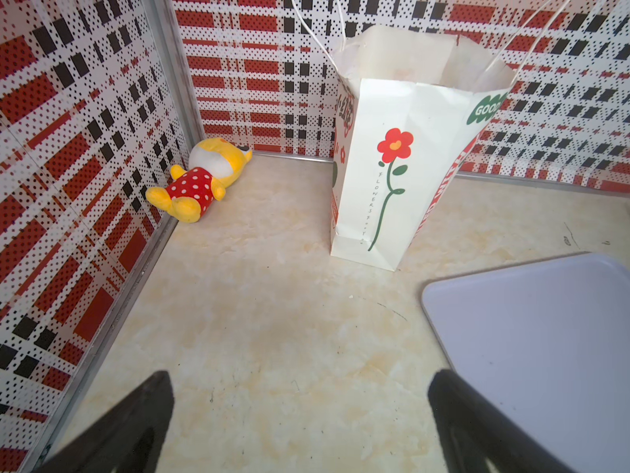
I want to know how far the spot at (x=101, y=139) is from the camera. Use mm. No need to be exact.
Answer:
373 mm
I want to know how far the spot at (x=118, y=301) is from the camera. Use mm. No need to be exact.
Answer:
430 mm
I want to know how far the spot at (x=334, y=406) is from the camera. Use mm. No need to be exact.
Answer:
330 mm
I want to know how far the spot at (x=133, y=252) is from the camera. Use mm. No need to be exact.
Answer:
467 mm
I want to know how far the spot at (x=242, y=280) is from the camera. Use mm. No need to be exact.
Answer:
422 mm
